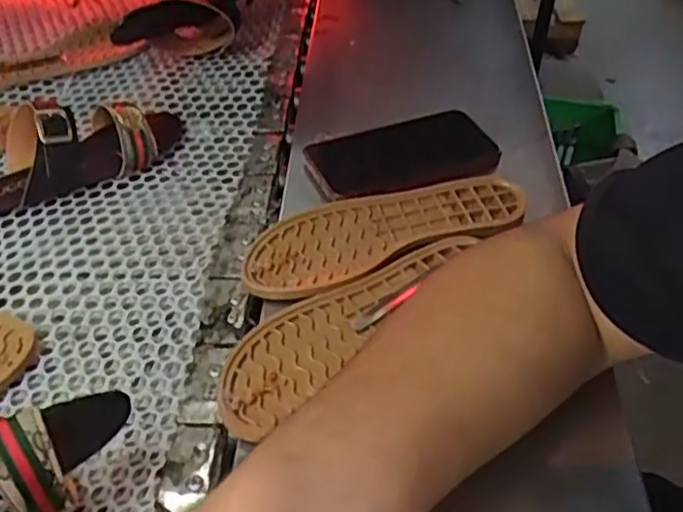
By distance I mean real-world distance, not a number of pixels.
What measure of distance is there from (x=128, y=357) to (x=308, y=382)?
5.47 inches

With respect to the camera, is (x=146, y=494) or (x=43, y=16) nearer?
(x=146, y=494)

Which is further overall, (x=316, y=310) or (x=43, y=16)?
(x=43, y=16)

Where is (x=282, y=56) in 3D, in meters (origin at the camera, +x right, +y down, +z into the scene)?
(-0.068, -0.230, 0.807)

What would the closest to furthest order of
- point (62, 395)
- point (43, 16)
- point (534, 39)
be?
1. point (62, 395)
2. point (43, 16)
3. point (534, 39)

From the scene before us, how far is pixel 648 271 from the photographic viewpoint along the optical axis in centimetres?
37.0

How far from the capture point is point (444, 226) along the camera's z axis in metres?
0.548

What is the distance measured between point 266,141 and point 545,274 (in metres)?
0.378

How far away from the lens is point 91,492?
1.406 feet

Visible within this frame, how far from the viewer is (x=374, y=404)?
327mm

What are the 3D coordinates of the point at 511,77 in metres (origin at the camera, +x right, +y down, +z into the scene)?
(0.226, -0.238, 0.930)

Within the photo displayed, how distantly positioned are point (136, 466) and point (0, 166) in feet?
1.201

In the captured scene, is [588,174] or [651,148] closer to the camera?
[588,174]

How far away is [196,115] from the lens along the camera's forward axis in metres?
0.731

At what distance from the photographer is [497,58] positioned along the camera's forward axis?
902 millimetres

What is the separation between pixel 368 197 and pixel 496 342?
0.238m

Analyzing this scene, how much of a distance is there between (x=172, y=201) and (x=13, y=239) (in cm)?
13.5

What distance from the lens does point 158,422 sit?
465mm

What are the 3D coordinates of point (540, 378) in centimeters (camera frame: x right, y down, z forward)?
(10.7, 6.6, 37.6)

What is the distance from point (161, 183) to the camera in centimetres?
64.1

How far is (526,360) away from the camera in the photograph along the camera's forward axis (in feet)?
1.208

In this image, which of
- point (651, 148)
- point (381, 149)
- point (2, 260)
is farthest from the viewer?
point (651, 148)

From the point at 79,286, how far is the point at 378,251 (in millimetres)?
232
